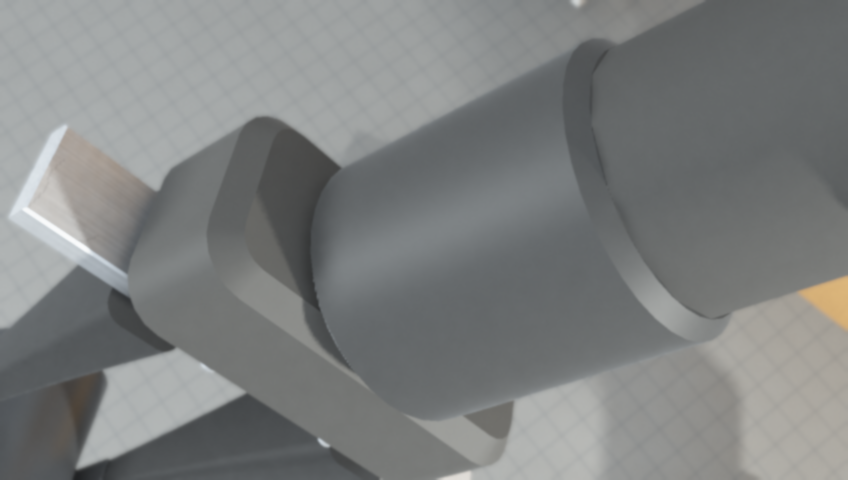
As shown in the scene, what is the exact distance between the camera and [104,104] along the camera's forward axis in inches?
28.89

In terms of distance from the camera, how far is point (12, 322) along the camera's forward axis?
0.686m

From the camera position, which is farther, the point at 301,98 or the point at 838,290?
the point at 301,98

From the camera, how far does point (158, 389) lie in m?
0.672

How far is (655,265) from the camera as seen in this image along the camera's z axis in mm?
162

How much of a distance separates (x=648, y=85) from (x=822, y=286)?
54.6 centimetres

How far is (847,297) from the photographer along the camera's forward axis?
647mm

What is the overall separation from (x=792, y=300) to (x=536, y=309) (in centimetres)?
56.3

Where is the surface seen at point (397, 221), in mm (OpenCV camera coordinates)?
(-5, -3, 182)

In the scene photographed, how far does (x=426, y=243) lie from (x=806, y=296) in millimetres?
565

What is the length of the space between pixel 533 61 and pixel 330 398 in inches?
22.08

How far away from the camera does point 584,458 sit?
657 mm

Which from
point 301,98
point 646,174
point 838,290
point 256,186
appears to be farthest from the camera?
point 301,98

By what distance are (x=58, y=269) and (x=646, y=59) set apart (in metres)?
0.603

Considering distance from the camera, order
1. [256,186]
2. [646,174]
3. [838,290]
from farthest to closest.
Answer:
[838,290], [256,186], [646,174]

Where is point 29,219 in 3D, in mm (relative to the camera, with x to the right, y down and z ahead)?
(-73, -4, 197)

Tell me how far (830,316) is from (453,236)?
1.874 ft

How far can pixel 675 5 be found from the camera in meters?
0.754

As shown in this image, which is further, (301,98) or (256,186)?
(301,98)

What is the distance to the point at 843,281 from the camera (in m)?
0.635

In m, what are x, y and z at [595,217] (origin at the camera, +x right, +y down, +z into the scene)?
(0.026, -0.003, 0.159)

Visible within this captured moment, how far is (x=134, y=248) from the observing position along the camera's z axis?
0.211 m

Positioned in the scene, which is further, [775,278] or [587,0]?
[587,0]
